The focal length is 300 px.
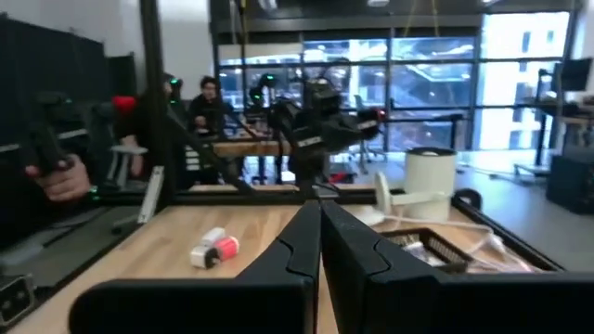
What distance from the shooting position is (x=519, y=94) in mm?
4277

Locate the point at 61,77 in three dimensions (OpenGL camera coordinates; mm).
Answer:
(-2057, 760, -2625)

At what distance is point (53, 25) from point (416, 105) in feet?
14.045

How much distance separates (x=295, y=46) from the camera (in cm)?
407.8

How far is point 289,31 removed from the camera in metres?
4.106

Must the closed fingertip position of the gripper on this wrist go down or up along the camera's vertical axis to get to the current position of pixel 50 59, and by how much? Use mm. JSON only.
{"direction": "up", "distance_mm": 900}

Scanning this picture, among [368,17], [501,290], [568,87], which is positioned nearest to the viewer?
[501,290]

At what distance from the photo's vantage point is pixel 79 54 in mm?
2847

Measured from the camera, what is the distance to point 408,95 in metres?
4.363

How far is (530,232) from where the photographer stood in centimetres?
232.2

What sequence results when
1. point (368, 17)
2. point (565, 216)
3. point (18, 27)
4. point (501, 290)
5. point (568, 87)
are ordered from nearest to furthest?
point (501, 290)
point (18, 27)
point (565, 216)
point (568, 87)
point (368, 17)

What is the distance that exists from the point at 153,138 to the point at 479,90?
15.561 feet

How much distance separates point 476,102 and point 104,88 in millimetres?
4774

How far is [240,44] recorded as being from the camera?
148.17 inches

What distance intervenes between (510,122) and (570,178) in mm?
1898

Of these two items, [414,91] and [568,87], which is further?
[414,91]

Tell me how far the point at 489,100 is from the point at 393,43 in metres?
1.624

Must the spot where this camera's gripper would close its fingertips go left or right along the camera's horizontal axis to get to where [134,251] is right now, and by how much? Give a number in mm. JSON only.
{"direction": "left", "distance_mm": 307}

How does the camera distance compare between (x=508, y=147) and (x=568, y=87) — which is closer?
(x=568, y=87)

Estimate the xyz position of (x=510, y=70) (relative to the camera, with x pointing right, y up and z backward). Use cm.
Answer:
(302.5, 132.6, -421.7)

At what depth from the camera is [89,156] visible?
816 millimetres

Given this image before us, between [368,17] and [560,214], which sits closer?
[560,214]

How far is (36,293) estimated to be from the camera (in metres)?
0.407

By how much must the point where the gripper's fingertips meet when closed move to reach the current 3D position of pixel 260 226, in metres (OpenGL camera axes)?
(-0.087, -0.116, -0.541)

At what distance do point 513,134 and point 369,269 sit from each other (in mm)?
5356

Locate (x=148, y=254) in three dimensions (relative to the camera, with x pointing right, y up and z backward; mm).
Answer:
(-265, -164, -542)

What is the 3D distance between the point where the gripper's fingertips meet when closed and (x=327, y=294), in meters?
0.355
